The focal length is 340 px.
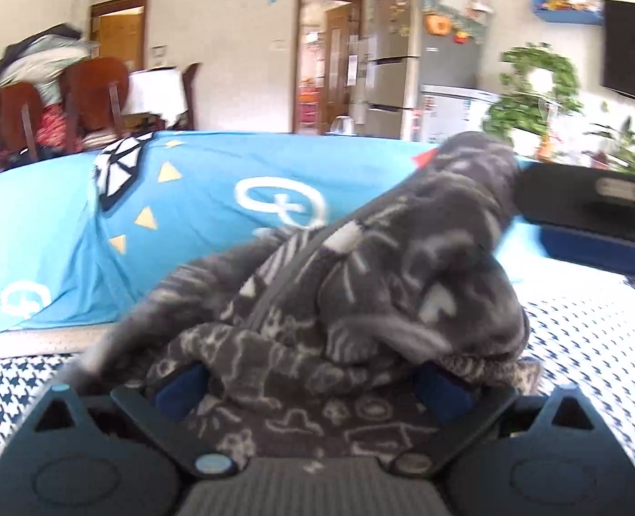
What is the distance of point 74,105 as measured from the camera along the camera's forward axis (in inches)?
42.96

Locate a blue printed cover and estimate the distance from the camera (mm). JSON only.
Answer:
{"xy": [56, 226], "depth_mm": 256}

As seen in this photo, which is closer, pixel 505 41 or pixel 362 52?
pixel 505 41

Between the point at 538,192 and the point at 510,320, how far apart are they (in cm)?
4.6

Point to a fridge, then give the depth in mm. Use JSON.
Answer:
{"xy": [401, 85], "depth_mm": 2033}

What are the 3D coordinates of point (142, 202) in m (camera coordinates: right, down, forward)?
(-0.159, -0.053, 0.278)

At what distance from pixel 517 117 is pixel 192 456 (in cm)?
176.7

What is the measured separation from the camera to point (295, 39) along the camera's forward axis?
3.485 meters

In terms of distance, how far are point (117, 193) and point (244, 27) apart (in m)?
4.045

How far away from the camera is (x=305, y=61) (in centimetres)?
393.2

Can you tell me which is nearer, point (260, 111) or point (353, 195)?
point (353, 195)

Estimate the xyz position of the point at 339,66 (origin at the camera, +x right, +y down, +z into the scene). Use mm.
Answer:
(298, -2527, 3935)

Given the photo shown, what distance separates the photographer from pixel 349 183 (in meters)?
0.327

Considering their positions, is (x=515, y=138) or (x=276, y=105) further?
(x=276, y=105)

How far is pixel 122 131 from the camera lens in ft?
4.121

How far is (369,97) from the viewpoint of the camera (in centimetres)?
253.3

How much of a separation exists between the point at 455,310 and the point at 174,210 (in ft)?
0.851

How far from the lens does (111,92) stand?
113.3 cm

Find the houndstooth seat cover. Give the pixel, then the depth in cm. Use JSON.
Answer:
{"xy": [587, 330], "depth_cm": 32.4}

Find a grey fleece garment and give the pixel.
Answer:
[351,299]

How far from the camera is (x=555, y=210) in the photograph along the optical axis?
0.080 metres
